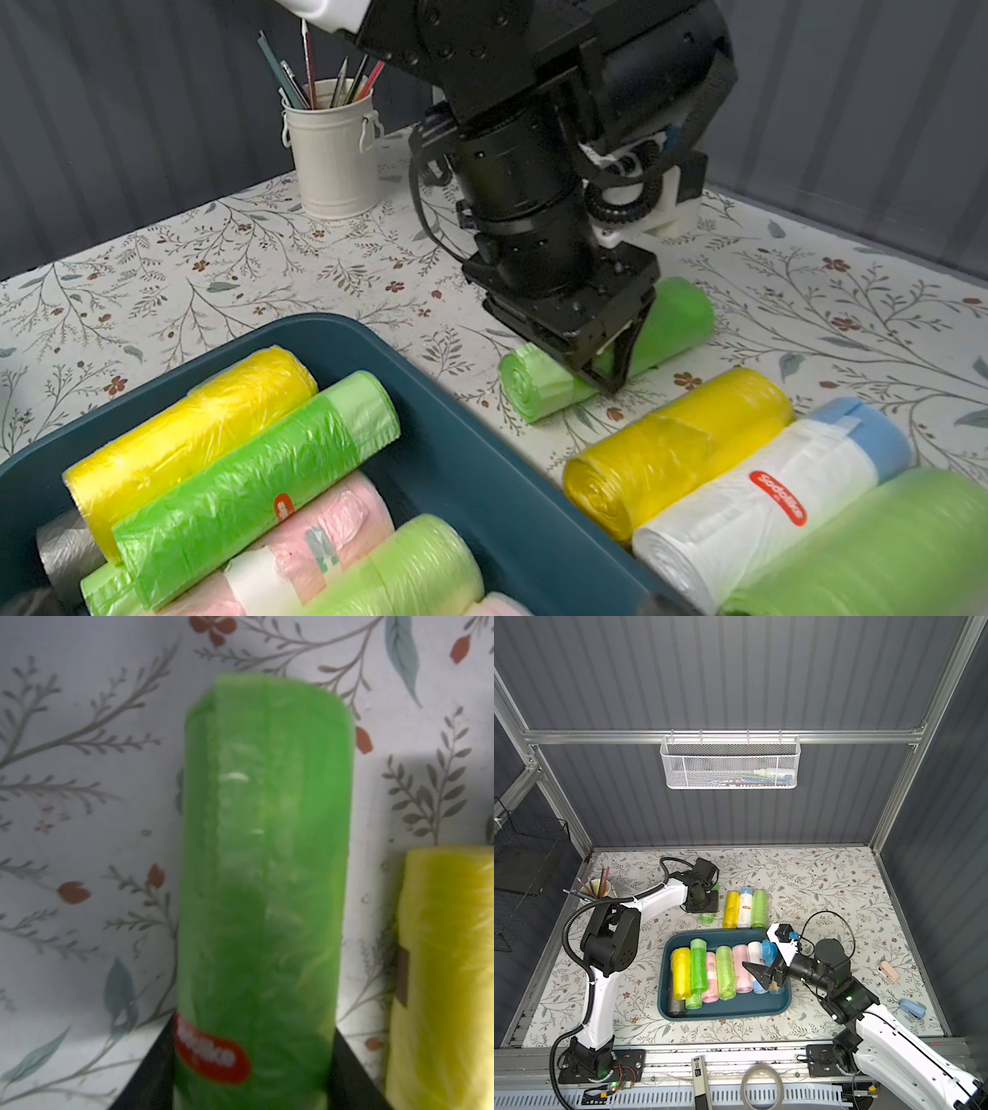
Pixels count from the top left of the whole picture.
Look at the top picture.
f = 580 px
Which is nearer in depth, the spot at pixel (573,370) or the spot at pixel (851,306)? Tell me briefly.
Pretty sure it's the spot at pixel (573,370).
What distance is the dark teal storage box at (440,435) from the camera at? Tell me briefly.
I'd say 12.6 inches.
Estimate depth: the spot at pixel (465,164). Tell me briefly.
Approximately 11.2 inches.
